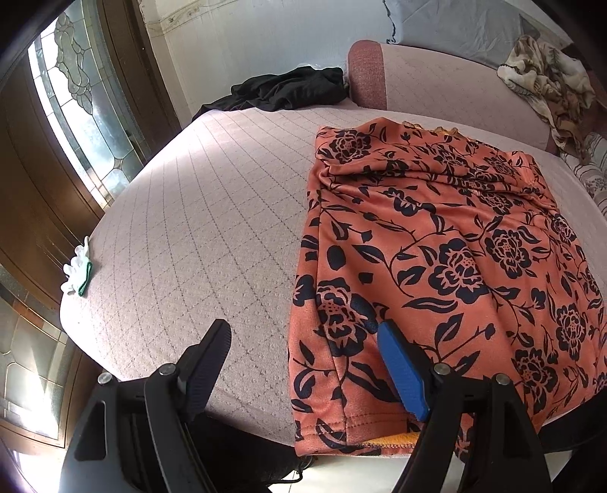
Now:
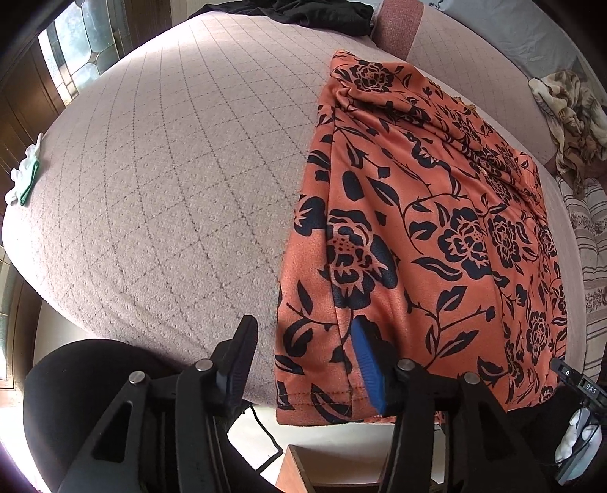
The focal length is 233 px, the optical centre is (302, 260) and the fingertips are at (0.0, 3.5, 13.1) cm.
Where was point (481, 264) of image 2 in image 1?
[474, 287]
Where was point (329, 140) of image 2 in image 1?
[316, 223]
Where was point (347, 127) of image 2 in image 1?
[331, 205]
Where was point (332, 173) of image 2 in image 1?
[320, 252]
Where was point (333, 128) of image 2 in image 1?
[319, 210]
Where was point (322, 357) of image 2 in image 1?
[325, 397]
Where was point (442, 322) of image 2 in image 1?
[441, 353]
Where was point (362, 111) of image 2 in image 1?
[343, 185]
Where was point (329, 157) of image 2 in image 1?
[317, 238]
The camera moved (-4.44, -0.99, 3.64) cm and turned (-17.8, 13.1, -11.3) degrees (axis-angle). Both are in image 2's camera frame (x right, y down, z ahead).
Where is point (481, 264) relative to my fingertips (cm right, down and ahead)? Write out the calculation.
Match in image 1: (474, 287)
Lens distortion: too large to triangulate
Depth by eye ≈ 15.1 cm
Right of the camera ≈ 14.9 cm
Down from the camera ≈ 0.3 cm
From the fingertips = (right, down, depth) - fingertips = (14.9, 0.3, 15.1) - (0.0, 3.5, 13.1) = (14.9, -3.2, 2.0) cm
Between the fingers? no
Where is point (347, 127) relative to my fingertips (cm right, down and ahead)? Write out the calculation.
Match in image 1: (331, 205)
Lens distortion: too large to triangulate
Depth by eye ≈ 18.2 cm
Right of the camera ≈ 4.0 cm
Down from the camera ≈ -12.0 cm
From the fingertips = (right, down, depth) - fingertips = (4.0, -12.0, 18.2) - (0.0, 3.5, 13.1) = (4.0, -15.5, 5.1) cm
Between the fingers? no
